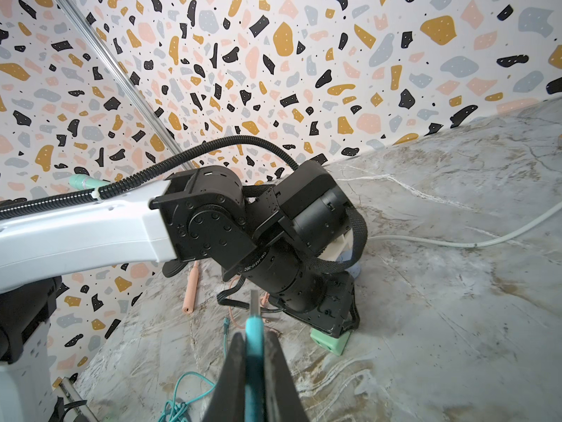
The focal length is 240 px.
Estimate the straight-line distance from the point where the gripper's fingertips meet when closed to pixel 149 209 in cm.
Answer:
12.5

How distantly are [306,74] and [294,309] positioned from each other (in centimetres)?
56.1

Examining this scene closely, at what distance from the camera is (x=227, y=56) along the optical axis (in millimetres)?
655

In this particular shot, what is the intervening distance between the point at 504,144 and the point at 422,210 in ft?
0.599

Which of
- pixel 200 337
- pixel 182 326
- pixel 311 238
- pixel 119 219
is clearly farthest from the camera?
pixel 182 326

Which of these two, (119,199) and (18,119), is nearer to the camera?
(119,199)

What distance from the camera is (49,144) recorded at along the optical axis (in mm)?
622

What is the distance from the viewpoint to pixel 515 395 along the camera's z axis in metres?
0.236

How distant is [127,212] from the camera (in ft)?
0.547

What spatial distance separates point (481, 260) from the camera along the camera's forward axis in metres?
0.332

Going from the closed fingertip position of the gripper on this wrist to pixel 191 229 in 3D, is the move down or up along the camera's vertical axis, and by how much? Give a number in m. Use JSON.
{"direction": "up", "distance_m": 0.037}

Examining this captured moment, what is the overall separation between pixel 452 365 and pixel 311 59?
610mm

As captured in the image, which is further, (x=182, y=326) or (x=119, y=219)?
(x=182, y=326)

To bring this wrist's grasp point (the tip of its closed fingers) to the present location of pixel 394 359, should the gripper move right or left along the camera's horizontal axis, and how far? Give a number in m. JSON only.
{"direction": "right", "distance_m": 0.140}

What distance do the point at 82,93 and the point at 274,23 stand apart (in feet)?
2.121

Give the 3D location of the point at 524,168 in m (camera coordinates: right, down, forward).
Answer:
(0.366, -0.060, 0.404)

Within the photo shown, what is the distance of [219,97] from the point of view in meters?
0.741

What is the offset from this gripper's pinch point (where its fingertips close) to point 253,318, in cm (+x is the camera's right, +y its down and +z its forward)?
(-0.1, -1.0, -0.1)

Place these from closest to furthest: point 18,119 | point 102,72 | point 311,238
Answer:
point 311,238
point 18,119
point 102,72

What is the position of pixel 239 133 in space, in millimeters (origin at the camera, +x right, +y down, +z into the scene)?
(-146, -247, 801)

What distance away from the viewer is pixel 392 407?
0.263m

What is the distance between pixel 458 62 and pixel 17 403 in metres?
0.869

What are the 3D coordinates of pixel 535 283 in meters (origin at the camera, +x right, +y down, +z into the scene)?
(0.273, 0.073, 0.290)

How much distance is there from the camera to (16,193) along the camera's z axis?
0.555 m

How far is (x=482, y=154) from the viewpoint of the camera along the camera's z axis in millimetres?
463

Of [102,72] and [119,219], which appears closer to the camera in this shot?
[119,219]

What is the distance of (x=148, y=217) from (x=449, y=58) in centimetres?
63.4
